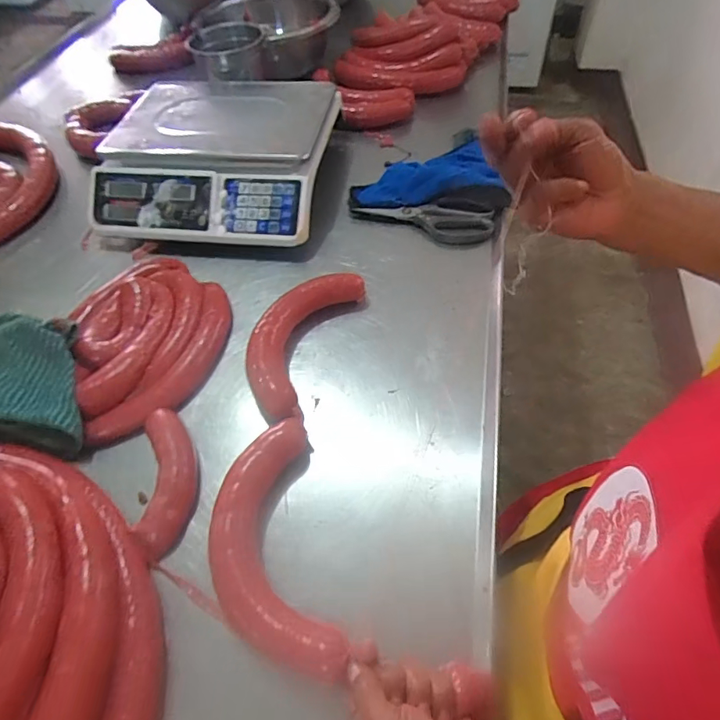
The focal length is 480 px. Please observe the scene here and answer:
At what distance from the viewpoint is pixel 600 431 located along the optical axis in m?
1.38

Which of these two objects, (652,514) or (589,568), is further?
(589,568)

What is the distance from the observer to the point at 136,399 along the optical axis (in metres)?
0.53

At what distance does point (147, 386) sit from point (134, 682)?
285 millimetres

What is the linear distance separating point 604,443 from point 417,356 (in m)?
1.02

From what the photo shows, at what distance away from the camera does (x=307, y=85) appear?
769mm

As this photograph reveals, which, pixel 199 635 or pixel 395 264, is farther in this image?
pixel 395 264

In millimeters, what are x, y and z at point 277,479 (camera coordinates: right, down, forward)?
(-79, 115, 462)

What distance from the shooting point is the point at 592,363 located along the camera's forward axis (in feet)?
5.02

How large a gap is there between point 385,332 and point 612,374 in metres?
1.19

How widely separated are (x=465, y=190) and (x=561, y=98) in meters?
2.18

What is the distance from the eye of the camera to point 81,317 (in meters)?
0.58

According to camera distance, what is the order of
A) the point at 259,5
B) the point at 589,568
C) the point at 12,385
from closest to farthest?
the point at 589,568
the point at 12,385
the point at 259,5

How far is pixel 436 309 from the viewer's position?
0.61 meters

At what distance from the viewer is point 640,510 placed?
250mm

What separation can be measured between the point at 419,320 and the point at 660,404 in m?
1.19

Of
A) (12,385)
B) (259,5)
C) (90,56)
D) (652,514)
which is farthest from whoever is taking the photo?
(90,56)

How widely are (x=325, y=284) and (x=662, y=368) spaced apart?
1357 mm

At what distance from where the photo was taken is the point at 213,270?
0.67m

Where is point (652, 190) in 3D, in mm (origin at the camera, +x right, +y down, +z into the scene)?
(225, -131, 369)

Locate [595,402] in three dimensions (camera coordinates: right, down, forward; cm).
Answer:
(71.0, 13.0, 144.3)

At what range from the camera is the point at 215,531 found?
1.366 ft

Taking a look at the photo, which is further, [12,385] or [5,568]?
[12,385]
